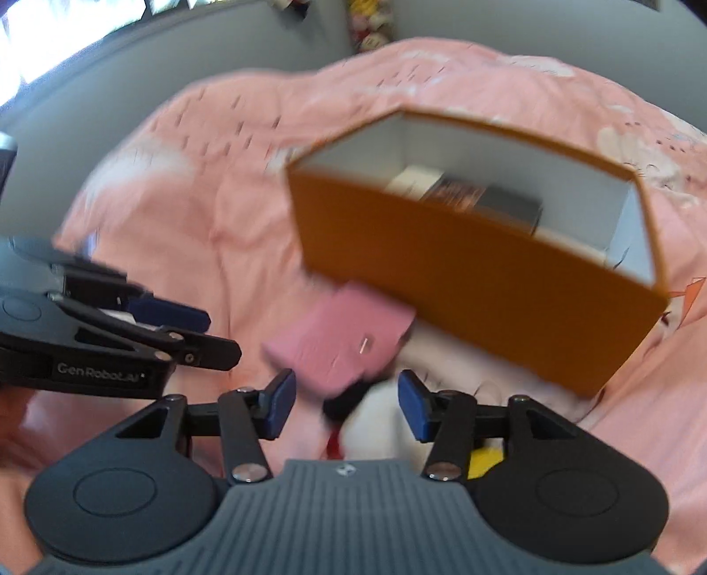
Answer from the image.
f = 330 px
Judging by eye, the spot at pixel (96, 105) is 0.839 metres from the camera.
The camera depth at the spot at pixel (403, 199) is 0.206 metres.
The camera sees the spot at pixel (441, 257) at a depth of 0.217 metres.
Measured from the camera, the closer of the spot at pixel (518, 237) and the spot at pixel (105, 200) is the spot at pixel (518, 237).
The depth offset of the spot at pixel (209, 110) relative to the spot at pixel (338, 395) is 0.273 metres.
